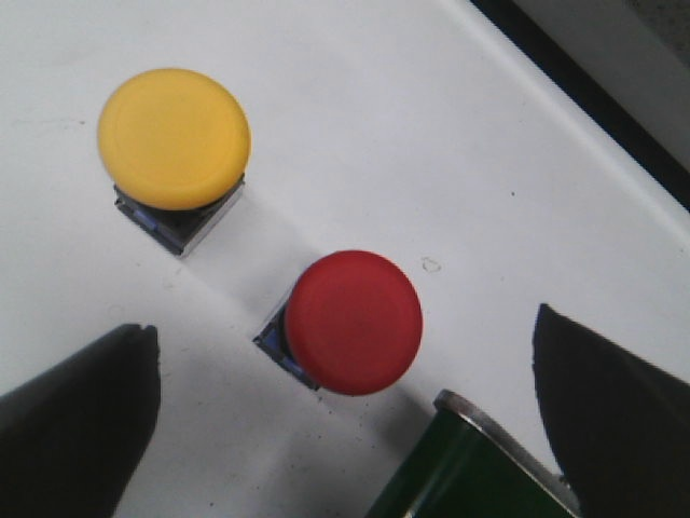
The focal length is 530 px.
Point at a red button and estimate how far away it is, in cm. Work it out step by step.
Pixel: (353, 312)
Edge pixels: (304, 272), (404, 372)
Apparent size = sqrt((404 - 304)^2 + (372 - 272)^2) = 141 px
Actual size: about 3.8 cm
Depth = focal length * actual size / apparent size = 530 * 3.8 / 141 = 14.3 cm
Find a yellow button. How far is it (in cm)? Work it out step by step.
Pixel: (174, 130)
Edge pixels: (98, 139), (249, 139)
Apparent size = 249 - 98 = 151 px
Actual size: about 3.8 cm
Depth = focal length * actual size / apparent size = 530 * 3.8 / 151 = 13.3 cm
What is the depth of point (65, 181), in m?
0.20
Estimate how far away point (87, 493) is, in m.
0.07
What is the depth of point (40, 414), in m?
0.07
